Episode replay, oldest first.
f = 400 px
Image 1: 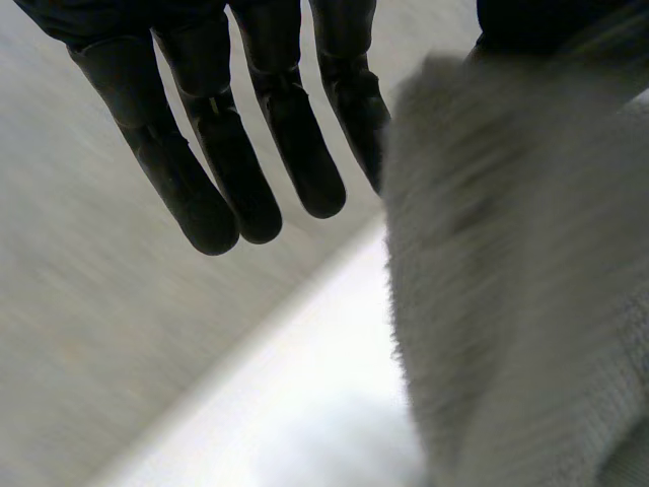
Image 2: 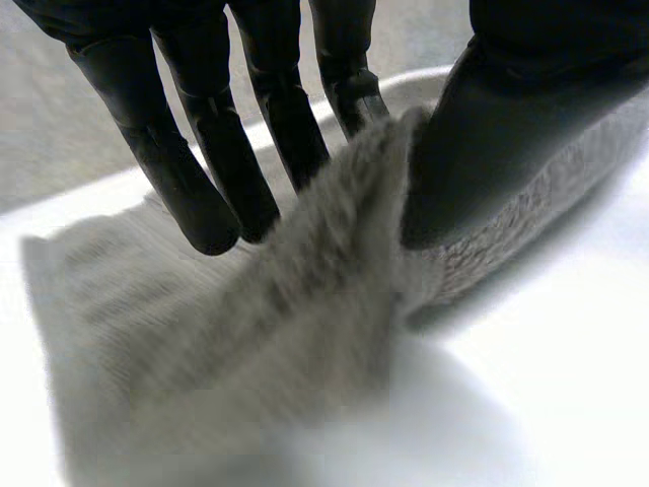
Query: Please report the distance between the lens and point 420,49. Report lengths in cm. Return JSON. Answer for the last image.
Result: {"estimate_cm": 99.6}
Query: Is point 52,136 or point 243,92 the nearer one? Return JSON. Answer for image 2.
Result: {"estimate": "point 52,136"}
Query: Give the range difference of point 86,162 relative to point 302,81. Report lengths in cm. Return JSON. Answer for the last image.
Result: {"estimate_cm": -20.2}
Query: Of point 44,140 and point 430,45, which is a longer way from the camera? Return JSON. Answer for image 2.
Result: {"estimate": "point 430,45"}
